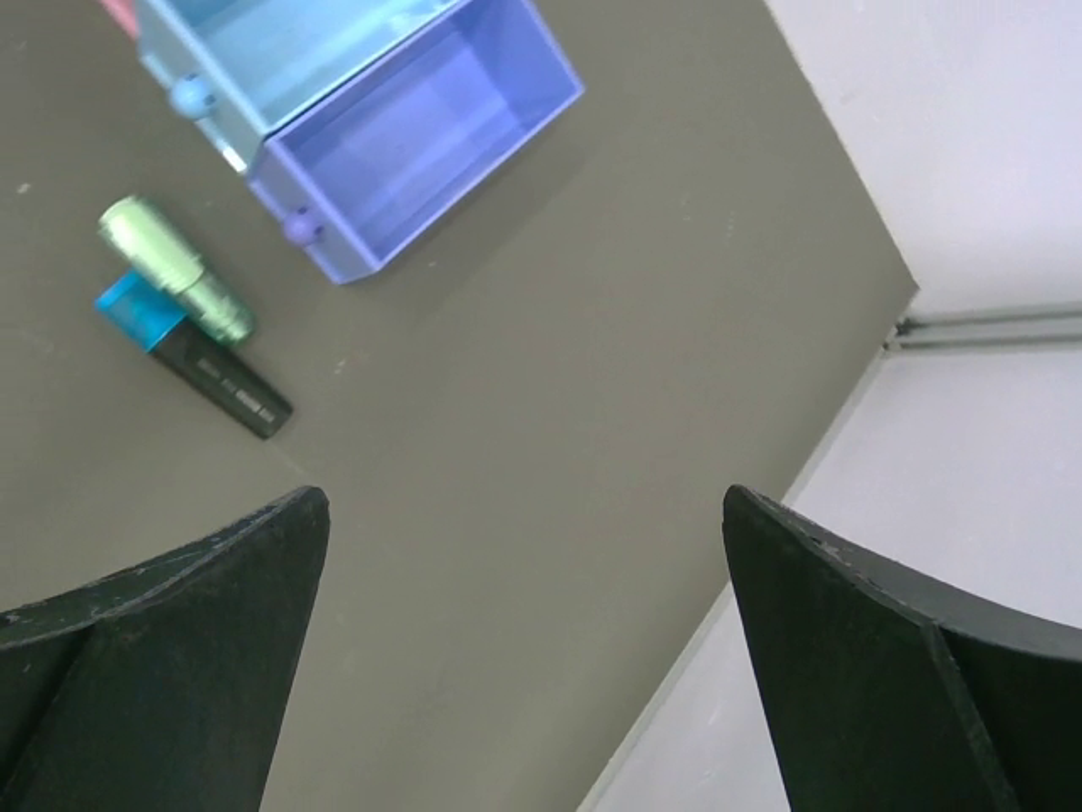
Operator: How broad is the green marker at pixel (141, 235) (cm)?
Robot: 2.5
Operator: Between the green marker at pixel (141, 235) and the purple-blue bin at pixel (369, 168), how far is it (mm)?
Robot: 128
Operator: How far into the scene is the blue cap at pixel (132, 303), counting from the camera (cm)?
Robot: 32.2
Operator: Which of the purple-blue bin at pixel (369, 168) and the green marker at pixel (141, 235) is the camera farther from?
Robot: purple-blue bin
